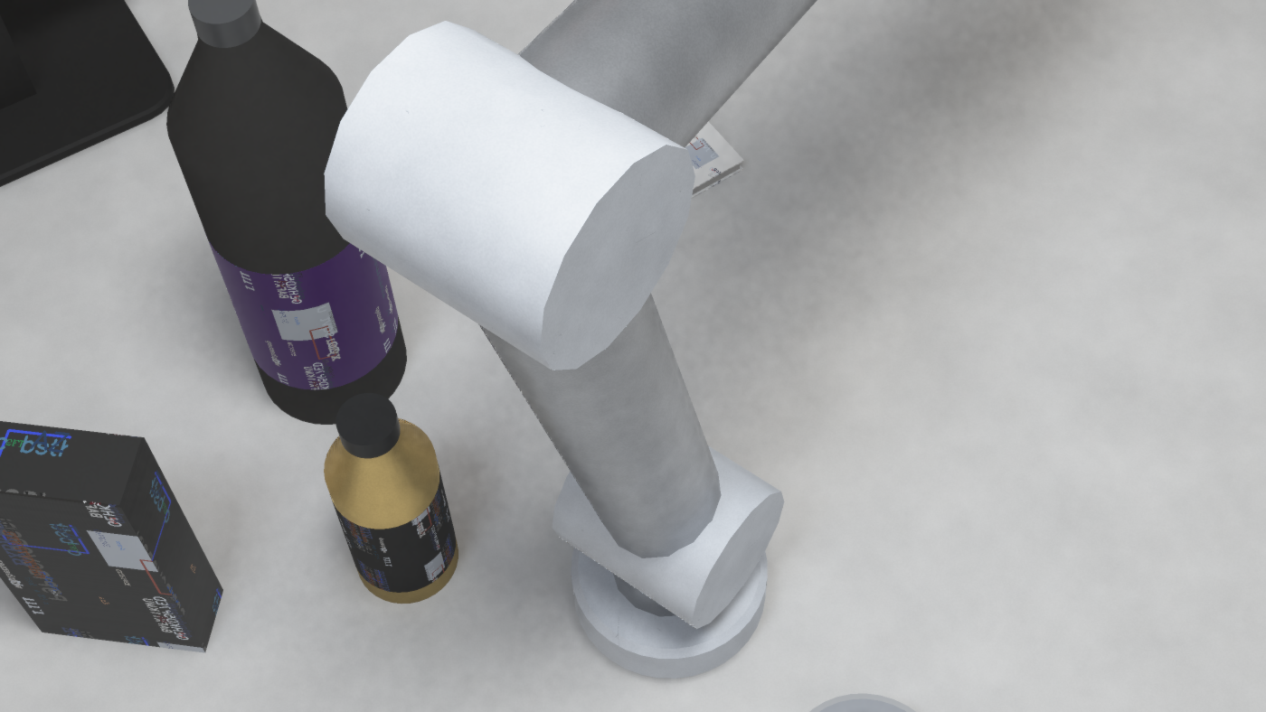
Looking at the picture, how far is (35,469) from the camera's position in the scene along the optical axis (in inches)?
32.80

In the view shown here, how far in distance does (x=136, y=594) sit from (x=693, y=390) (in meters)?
0.340

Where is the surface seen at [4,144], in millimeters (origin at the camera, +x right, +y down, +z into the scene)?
(-410, -138, 1152)

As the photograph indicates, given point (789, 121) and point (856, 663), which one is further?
point (789, 121)

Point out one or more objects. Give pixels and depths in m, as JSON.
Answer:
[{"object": "box", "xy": [100, 540], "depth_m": 0.858}]

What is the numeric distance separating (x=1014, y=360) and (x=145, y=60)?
0.606m

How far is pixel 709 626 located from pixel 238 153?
1.126 ft

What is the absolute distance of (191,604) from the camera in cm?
93.6

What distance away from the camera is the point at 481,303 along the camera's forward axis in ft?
1.781

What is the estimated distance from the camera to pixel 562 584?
3.234 ft

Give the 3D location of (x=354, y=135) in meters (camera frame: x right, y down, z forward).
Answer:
(-0.086, -0.068, 0.545)

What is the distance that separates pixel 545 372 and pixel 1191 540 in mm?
507

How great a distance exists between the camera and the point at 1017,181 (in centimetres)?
112.9

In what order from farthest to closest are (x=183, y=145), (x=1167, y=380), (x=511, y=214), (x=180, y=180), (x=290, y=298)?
(x=180, y=180) → (x=1167, y=380) → (x=290, y=298) → (x=183, y=145) → (x=511, y=214)

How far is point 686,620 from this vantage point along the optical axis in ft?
2.895

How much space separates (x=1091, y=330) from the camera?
1.068m

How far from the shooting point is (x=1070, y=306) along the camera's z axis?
1077 millimetres

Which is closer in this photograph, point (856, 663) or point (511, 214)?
point (511, 214)
